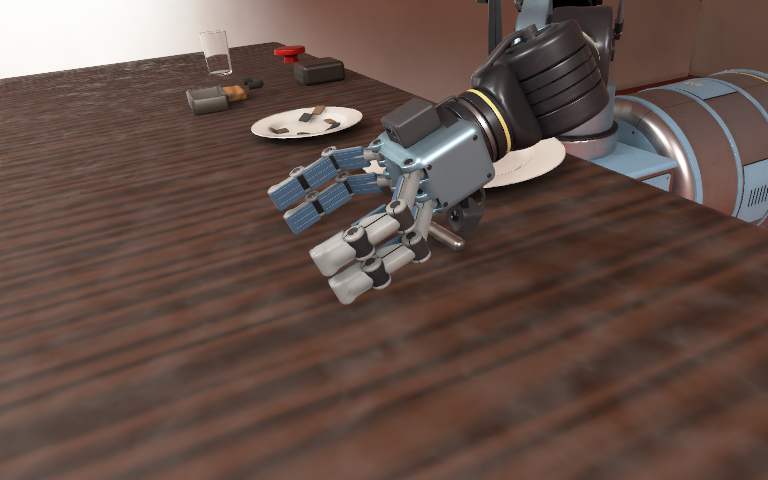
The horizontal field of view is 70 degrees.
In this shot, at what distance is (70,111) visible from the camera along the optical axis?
1332 millimetres

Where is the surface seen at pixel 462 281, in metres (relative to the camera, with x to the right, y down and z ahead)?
(0.071, 0.037, 0.490)

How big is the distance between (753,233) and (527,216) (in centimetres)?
21.2

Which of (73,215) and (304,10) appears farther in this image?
(304,10)

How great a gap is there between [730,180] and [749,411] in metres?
1.047

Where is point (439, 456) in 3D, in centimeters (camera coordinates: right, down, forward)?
(3.3, 12.8, 32.1)

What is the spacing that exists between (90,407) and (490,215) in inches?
16.60

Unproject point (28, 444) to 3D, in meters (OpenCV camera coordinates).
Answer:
(-0.233, 0.134, 0.357)

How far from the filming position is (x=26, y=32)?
2.591 m

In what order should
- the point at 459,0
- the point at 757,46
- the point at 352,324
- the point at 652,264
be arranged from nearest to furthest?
the point at 352,324 → the point at 652,264 → the point at 459,0 → the point at 757,46

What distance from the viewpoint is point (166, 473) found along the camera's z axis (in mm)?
327

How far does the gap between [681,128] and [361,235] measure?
1085mm

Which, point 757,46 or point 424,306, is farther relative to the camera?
point 757,46

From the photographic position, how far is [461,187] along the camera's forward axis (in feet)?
1.376

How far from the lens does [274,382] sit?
391 mm

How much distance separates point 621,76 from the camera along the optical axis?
13.491 feet

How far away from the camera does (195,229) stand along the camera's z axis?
641mm

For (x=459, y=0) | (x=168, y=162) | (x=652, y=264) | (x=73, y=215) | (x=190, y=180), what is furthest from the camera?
(x=459, y=0)

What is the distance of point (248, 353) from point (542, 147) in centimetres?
50.9

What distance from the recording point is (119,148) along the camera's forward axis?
99.0cm

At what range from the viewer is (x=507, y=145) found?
1.504 ft

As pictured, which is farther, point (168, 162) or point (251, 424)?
point (168, 162)

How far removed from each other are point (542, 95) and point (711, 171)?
94.0 cm
